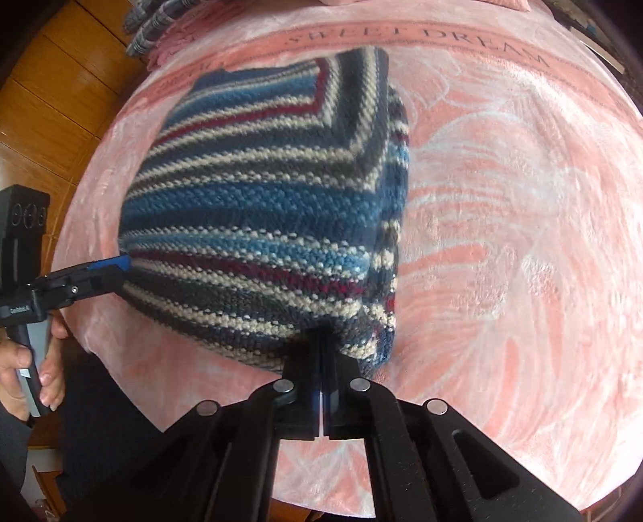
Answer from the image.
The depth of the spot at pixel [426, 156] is 0.16 m.
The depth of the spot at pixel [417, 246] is 0.14 m.
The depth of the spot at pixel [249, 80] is 0.16 m.
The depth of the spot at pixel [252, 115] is 0.14 m.
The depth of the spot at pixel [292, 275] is 0.11 m.
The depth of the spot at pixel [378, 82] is 0.12 m.
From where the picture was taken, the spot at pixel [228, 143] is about 0.13 m away.
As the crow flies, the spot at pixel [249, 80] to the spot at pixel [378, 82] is 0.11 m.
